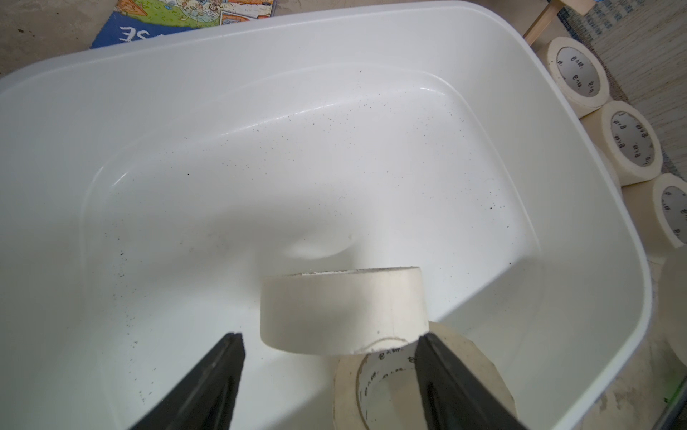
**Question:** The storage box at (335, 22): more than 40 cm from the lens or not? (yes/no)
**Answer:** No

**Question:** how far away is point (188, 353) from the camera in this shot
I need it in centimeters.
**Answer:** Roughly 18.9 cm.

**Question:** How far does point (598, 331) sit from the storage box at (335, 22)? I need it in centimeters.
**Answer:** That's roughly 32.6 cm.

